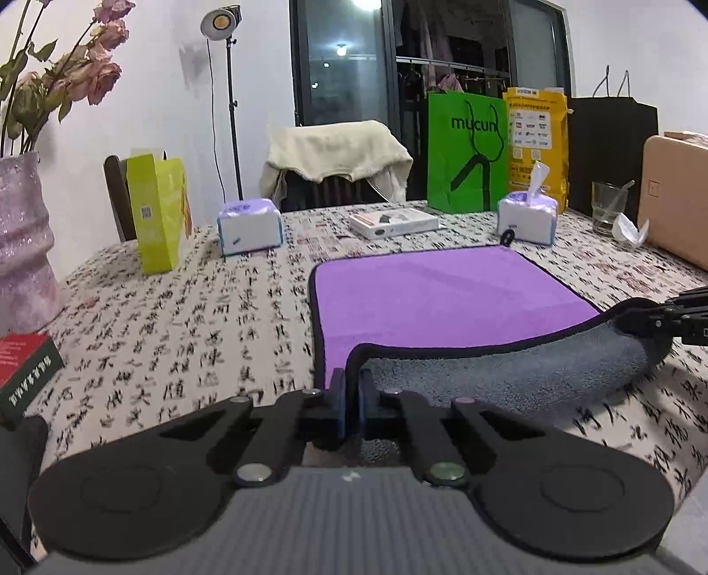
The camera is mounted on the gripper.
how far away is pixel [327, 284] from the camera in this shot
Answer:
36.0 cm
Which of these two is further from the camera: pixel [506, 379], the flat white box at [394, 224]? Not visible? Then just say 'missing'.
Answer:
the flat white box at [394, 224]
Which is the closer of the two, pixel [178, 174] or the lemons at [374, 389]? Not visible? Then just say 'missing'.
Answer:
missing
